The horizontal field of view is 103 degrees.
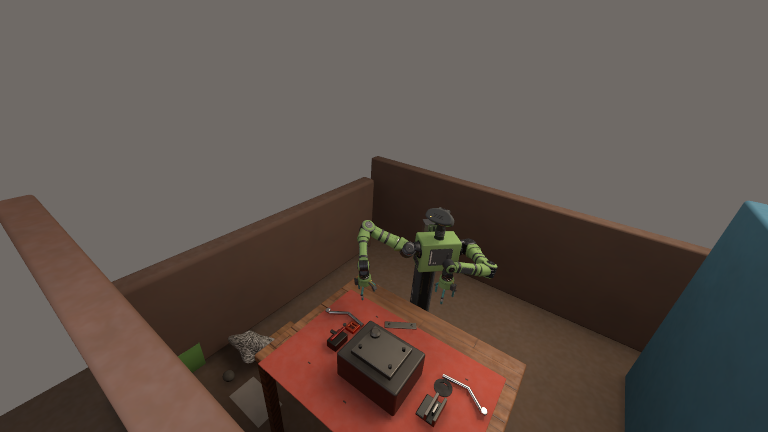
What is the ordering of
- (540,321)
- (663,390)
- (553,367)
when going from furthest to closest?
(540,321), (553,367), (663,390)

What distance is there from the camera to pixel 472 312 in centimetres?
313.5

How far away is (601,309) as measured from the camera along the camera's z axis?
2.881m

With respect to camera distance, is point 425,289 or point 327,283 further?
point 327,283

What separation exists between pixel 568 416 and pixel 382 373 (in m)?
1.775

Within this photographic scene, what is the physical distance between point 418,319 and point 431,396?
1.657 ft

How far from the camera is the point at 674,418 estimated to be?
1656mm

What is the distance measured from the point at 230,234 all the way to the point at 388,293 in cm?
131.8

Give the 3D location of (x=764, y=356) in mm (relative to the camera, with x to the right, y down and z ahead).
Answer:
(1508, 557, 1222)

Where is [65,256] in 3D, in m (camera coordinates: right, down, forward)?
(-1.179, 0.150, 1.141)

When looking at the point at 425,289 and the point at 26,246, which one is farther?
the point at 425,289

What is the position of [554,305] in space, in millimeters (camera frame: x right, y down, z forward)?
(1734, 910, 3136)

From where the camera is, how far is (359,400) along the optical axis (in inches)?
59.05

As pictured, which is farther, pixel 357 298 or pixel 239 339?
pixel 239 339

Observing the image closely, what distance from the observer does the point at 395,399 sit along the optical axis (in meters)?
1.374

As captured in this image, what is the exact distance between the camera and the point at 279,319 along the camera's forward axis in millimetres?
2905

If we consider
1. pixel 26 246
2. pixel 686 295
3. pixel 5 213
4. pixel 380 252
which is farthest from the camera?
pixel 380 252

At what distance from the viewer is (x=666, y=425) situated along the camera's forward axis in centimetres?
170.4

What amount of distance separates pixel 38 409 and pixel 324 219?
94.25 inches

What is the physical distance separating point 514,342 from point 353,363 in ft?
6.431

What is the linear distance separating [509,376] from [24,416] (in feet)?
10.288

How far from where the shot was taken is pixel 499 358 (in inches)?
69.50

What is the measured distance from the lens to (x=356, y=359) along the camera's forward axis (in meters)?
1.505
